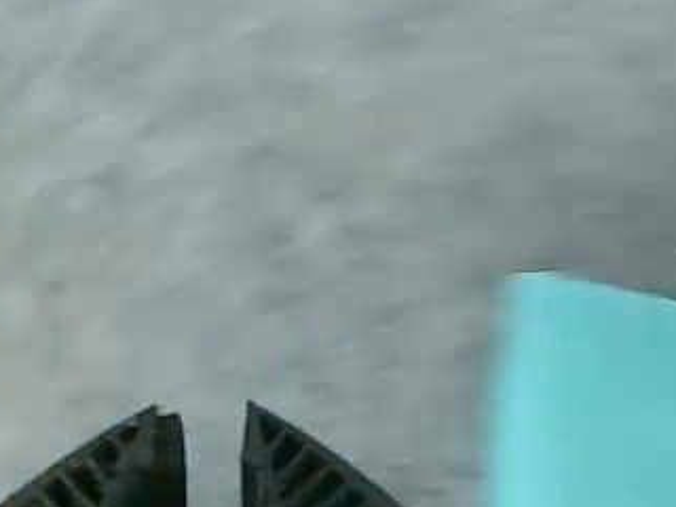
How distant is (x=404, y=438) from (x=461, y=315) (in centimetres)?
3.9

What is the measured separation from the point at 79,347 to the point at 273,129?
0.283 ft

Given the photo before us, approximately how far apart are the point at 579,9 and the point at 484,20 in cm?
2.7

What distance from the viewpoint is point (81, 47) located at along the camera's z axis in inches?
11.44

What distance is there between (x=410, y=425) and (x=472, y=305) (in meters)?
0.039

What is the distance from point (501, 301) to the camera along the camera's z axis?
28.1cm

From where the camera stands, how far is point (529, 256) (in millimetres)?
284

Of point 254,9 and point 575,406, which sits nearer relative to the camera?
point 575,406

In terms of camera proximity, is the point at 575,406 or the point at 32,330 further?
the point at 32,330

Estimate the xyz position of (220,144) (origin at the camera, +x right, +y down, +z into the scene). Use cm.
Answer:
(-3.5, -3.2, 28.6)

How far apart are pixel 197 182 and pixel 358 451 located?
9.1cm

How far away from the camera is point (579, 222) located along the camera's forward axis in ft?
0.938

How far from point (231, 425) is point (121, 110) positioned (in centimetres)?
10.0

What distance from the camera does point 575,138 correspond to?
29.0cm

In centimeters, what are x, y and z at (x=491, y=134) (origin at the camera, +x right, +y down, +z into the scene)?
(4.3, -3.4, 29.0)

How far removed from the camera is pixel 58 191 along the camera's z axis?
28.2 centimetres

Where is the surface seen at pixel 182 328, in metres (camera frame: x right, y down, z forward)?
(-0.045, 0.022, 0.276)

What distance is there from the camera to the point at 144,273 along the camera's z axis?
0.278m

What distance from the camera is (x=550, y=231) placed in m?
0.285

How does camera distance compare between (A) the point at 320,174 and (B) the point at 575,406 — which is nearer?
(B) the point at 575,406

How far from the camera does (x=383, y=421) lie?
27.4 centimetres
